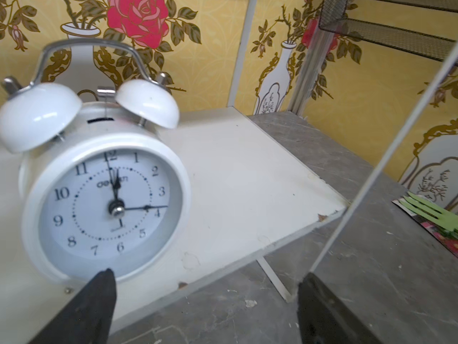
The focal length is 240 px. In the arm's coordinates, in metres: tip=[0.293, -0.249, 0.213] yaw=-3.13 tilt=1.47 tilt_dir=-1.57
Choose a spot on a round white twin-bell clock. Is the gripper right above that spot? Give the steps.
Round white twin-bell clock: at (105, 182)
Where the gripper would land: (186, 338)
Gap right in the picture ≈ -0.048 m
Gap up in the picture ≈ 0.033 m
Picture right, in the arm's axes = (cos(yaw), sin(yaw)) = (cos(-3.13), sin(-3.13)) = (-1.000, -0.012)
Picture up, in the arm's axes = (-sin(yaw), cos(yaw)) = (0.012, -1.000)
Move = gap right · picture right + gap up · picture up = -0.048 · (-1.000, -0.012) + 0.033 · (0.012, -1.000) = (0.048, -0.032) m
Target = tip + move = (0.293, -0.249) + (0.048, -0.032) = (0.341, -0.281) m
Distance to move = √(0.048² + (-0.032)²) = 0.058 m
Lined up (within 0.02 m)? 0.058 ≥ 0.02, so no
